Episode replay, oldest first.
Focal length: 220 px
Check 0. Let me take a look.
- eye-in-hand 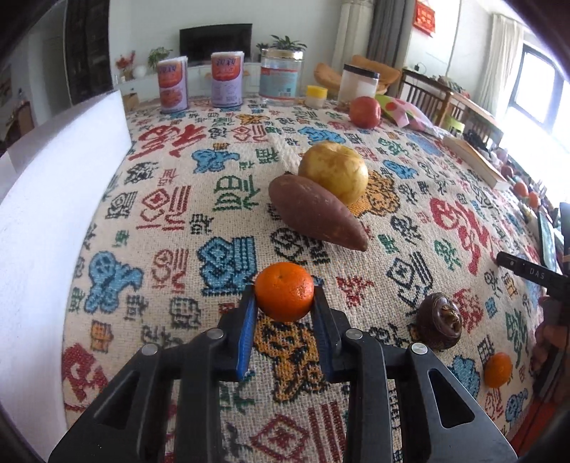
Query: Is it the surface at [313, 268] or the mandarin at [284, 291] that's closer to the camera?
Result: That's the mandarin at [284, 291].
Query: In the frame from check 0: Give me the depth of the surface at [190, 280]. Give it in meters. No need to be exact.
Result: 0.15 m.
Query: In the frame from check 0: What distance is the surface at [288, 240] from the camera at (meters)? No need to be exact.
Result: The depth is 0.18 m.
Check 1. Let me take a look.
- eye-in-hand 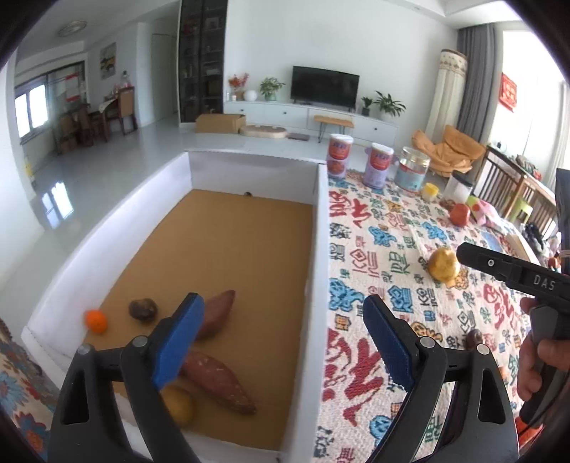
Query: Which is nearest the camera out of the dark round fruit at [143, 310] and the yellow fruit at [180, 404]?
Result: The yellow fruit, by the look of it.
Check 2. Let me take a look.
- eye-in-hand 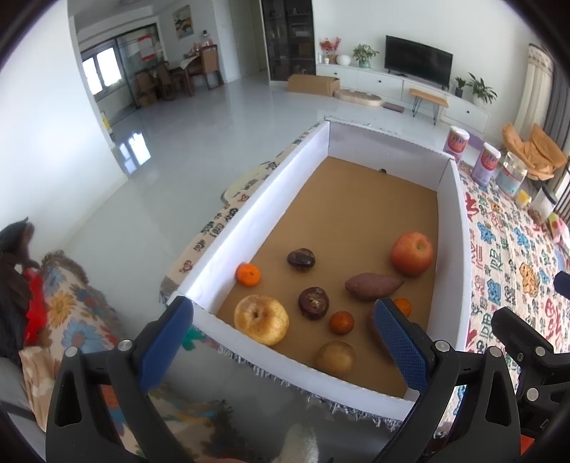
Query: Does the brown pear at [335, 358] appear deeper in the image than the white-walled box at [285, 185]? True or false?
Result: False
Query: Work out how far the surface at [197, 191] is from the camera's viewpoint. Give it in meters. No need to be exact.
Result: About 1.39 m from the camera.
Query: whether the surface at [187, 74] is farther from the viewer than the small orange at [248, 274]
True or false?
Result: True
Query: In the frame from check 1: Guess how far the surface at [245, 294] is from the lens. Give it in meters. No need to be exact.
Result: It's 0.30 m away.
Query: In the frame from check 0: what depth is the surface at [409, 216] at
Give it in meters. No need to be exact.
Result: Close to 0.22 m.
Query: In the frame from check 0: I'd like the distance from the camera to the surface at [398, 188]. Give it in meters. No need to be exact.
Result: Roughly 0.24 m from the viewpoint.
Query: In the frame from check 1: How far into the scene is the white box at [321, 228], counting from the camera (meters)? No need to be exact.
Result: 0.27 m or so.
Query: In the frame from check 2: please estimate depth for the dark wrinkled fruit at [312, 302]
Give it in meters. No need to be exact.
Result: 0.28 m.
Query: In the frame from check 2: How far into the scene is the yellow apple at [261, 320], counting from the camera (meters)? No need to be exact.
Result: That's 0.24 m.
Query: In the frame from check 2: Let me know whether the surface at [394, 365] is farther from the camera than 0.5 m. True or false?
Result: False
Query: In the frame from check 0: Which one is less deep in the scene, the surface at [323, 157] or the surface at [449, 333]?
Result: It looks like the surface at [449, 333] is nearer.
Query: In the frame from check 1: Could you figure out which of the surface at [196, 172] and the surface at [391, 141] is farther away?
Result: The surface at [391, 141] is more distant.
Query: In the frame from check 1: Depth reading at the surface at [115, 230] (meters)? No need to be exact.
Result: It's 0.27 m away.
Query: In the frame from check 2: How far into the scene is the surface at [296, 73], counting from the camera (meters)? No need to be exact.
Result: The surface at [296, 73] sits about 2.62 m away.
